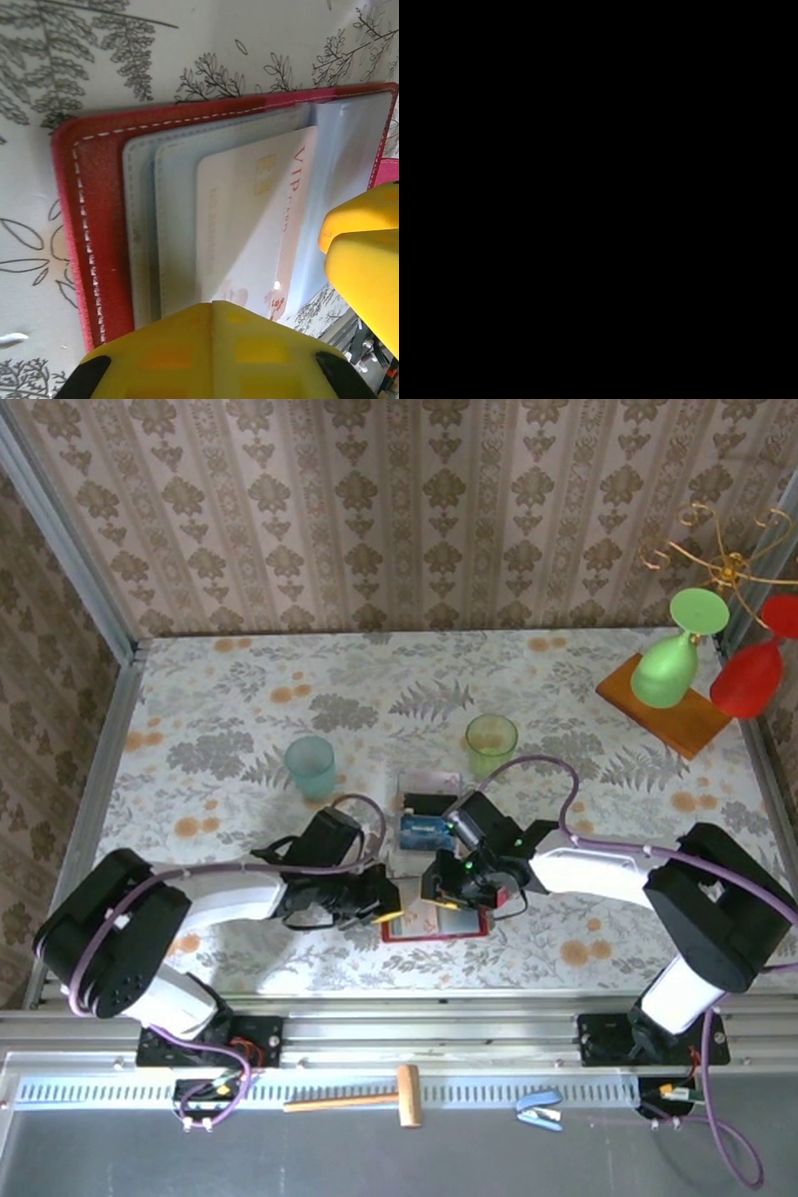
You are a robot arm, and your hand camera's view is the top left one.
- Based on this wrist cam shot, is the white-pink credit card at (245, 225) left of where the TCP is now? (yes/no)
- no
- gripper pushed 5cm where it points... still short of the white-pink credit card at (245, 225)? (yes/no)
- no
